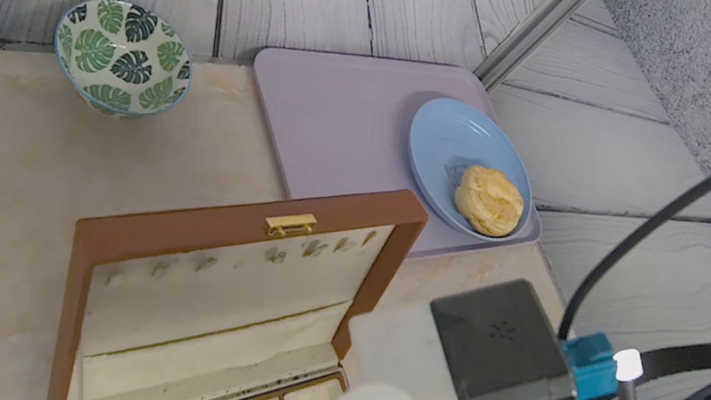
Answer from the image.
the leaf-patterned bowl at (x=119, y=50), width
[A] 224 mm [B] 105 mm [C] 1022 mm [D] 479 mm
B
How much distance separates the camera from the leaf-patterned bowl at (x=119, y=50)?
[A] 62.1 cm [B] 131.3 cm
A
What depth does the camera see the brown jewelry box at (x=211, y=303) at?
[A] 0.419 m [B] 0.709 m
A
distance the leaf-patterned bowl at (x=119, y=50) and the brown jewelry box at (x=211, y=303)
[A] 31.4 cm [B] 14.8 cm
A
